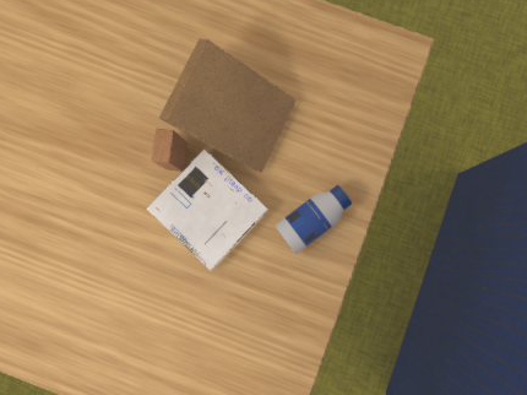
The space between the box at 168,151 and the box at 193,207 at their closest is 0.2 in.
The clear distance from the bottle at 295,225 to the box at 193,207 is 0.7 in.
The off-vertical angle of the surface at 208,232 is 90°.
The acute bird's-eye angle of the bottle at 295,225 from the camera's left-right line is 37°.
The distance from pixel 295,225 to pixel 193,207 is 4.9 in.
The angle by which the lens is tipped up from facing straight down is 6°.
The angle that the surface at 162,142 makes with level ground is 0°.
